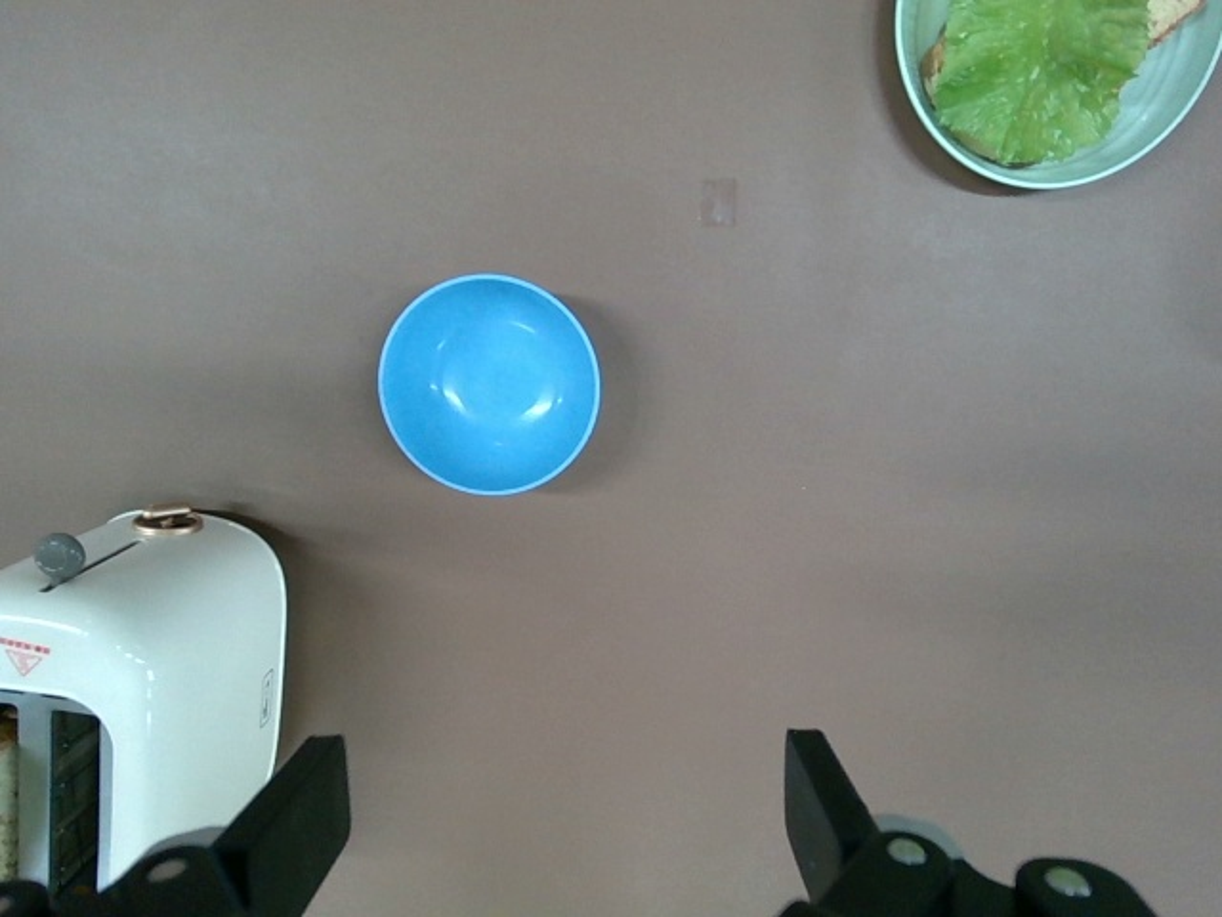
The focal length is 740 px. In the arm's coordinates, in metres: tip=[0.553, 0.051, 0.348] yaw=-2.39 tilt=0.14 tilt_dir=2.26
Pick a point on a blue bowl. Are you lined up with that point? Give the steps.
Blue bowl: pixel (489, 383)
Going straight down, the gripper lands at: (606, 439)
Gap right in the image ≈ -0.077 m
Gap up in the image ≈ 0.042 m
Image right, in the arm's axes = (cos(yaw), sin(yaw)) = (cos(-2.39), sin(-2.39)) = (-0.731, -0.683)
Image up, in the arm's axes = (-sin(yaw), cos(yaw)) = (0.683, -0.731)
Move = gap right × image right + gap up × image up = -0.077 × (-0.731, -0.683) + 0.042 × (0.683, -0.731) = (0.085, 0.022) m
Target = tip + move = (0.553, 0.051) + (0.085, 0.022) = (0.638, 0.073) m
Distance to move = √(0.085² + 0.022²) = 0.088 m
Lined up (within 0.02 m)? 0.088 ≥ 0.02, so no
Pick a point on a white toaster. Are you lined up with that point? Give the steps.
White toaster: pixel (142, 663)
Going straight down, the gripper lands at: (606, 439)
Gap right in the image ≈ -0.238 m
Gap up in the image ≈ -0.083 m
Image right, in the arm's axes = (cos(yaw), sin(yaw)) = (cos(-2.39), sin(-2.39)) = (-0.731, -0.683)
Image up, in the arm's axes = (-sin(yaw), cos(yaw)) = (0.683, -0.731)
Move = gap right × image right + gap up × image up = -0.238 × (-0.731, -0.683) + (-0.083) × (0.683, -0.731) = (0.117, 0.223) m
Target = tip + move = (0.553, 0.051) + (0.117, 0.223) = (0.670, 0.274) m
Distance to move = √(0.117² + 0.223²) = 0.252 m
Lined up (within 0.02 m)? 0.252 ≥ 0.02, so no
